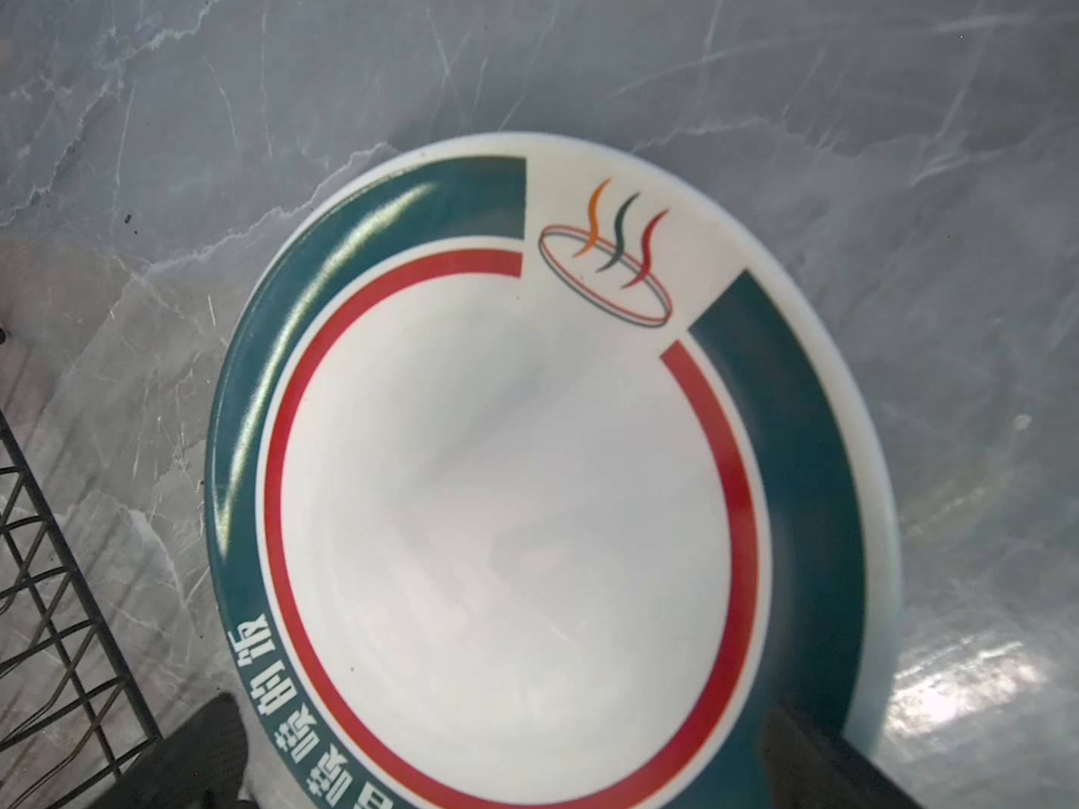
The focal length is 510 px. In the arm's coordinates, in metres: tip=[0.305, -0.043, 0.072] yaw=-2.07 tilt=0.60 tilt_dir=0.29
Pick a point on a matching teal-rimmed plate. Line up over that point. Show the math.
Matching teal-rimmed plate: at (550, 510)
Where the gripper would land: (579, 624)
Offset right in the picture ≈ -0.008 m
Offset up in the picture ≈ 0.027 m
Picture right, in the arm's axes = (cos(yaw), sin(yaw)) = (cos(-2.07), sin(-2.07)) = (-0.479, -0.878)
Picture up, in the arm's axes = (-sin(yaw), cos(yaw)) = (0.878, -0.479)
Move = offset right × picture right + offset up × picture up = -0.008 × (-0.479, -0.878) + 0.027 × (0.878, -0.479) = (0.028, -0.006) m
New position = tip + move = (0.305, -0.043) + (0.028, -0.006) = (0.333, -0.049) m
Distance to move = √(0.028² + (-0.006)²) = 0.029 m
Lined up before moving (within 0.02 m)? 0.029 ≥ 0.02, so no
